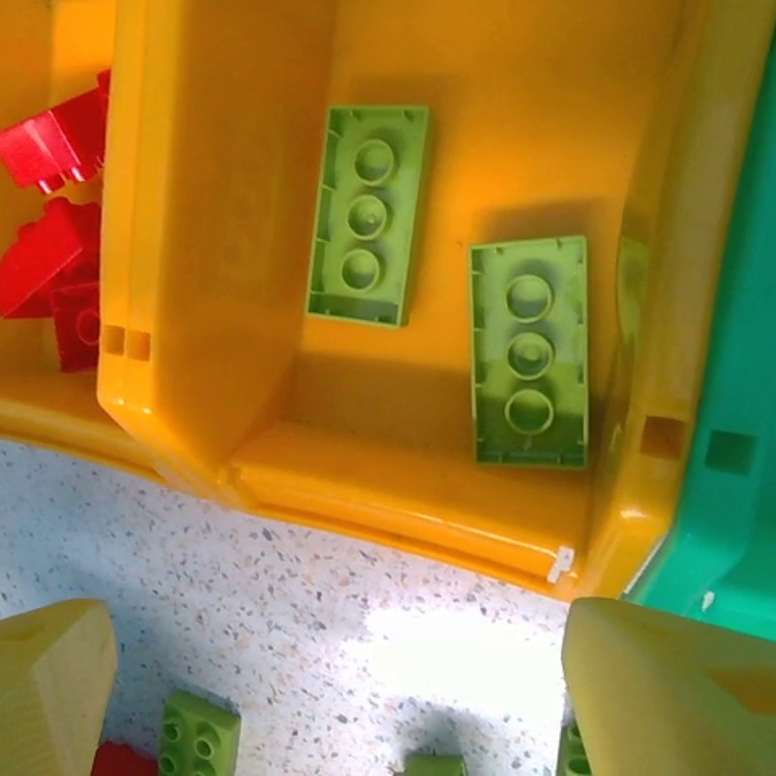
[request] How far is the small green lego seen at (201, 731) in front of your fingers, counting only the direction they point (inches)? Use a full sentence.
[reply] The fingertips would draw even with the small green lego seen at (201, 731) after a forward move of 3.8 inches.
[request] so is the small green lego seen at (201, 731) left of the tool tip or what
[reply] yep
